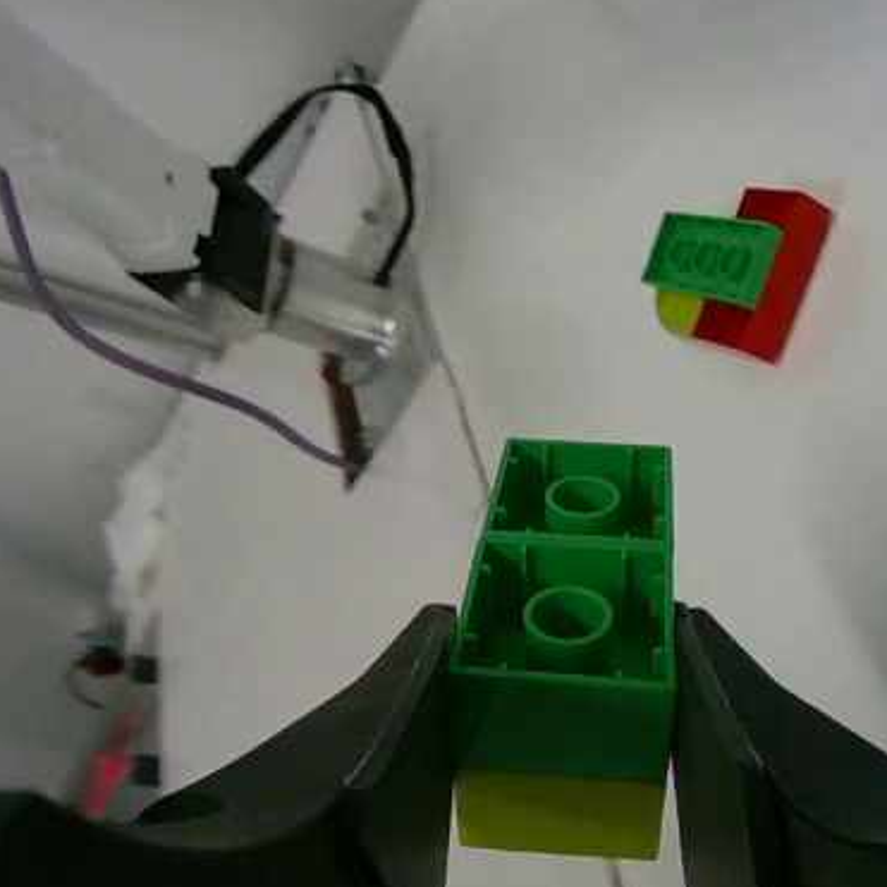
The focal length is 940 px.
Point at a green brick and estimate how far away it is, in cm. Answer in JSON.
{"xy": [716, 257], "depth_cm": 36.8}
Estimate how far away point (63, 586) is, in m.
1.28
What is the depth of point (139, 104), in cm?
84.6
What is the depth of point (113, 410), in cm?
107.7
